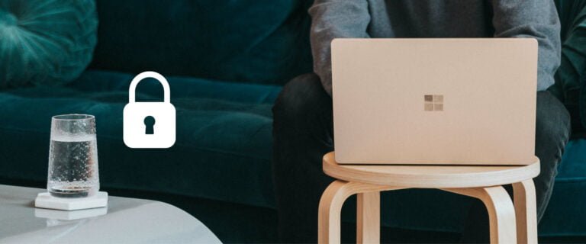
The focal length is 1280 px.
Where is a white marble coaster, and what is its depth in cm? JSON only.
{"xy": [71, 202], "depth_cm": 194.9}
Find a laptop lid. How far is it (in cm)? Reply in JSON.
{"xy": [434, 101], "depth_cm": 205.7}
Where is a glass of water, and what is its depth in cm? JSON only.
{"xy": [73, 157], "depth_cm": 193.3}
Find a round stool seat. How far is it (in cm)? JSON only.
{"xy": [431, 174], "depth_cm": 202.1}
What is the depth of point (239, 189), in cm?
276.4
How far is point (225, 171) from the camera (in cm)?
277.2
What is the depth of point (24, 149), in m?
2.986
